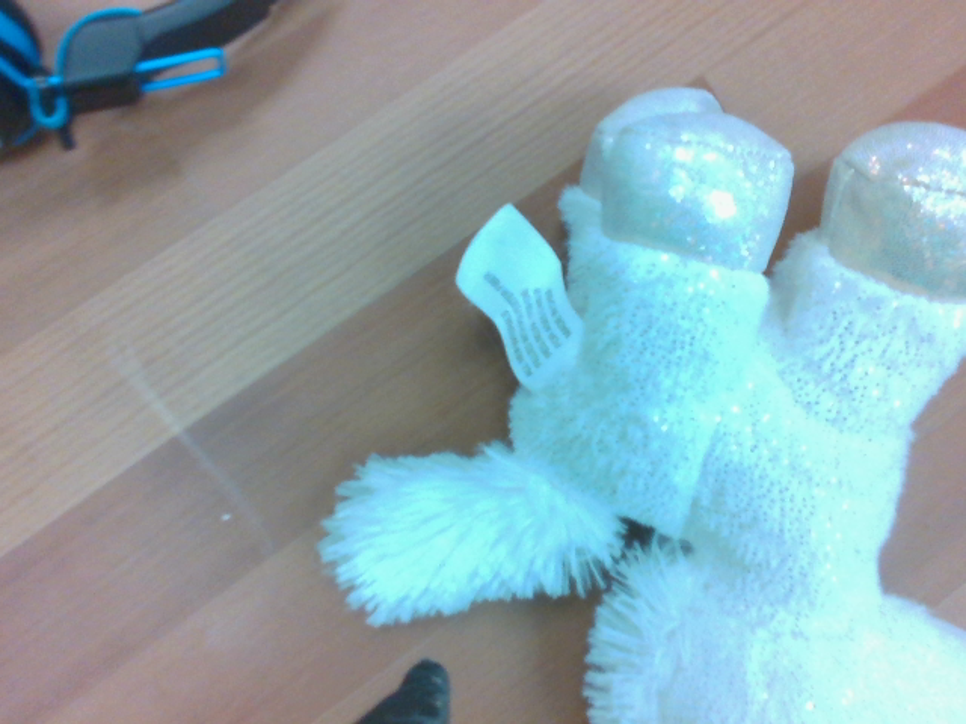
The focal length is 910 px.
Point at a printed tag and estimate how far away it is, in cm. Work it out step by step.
Position in the image: (521, 299)
Opposite edges: (488, 318), (562, 270)
Apparent size = sqrt((562 - 488)**2 + (318 - 270)**2) = 88 px
True size ~ 2.6 cm
Depth = focal length * true size / apparent size = 910 * 2.6 / 88 = 26.9 cm
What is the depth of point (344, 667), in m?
0.297
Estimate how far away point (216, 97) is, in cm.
30.1
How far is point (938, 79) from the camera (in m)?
0.330
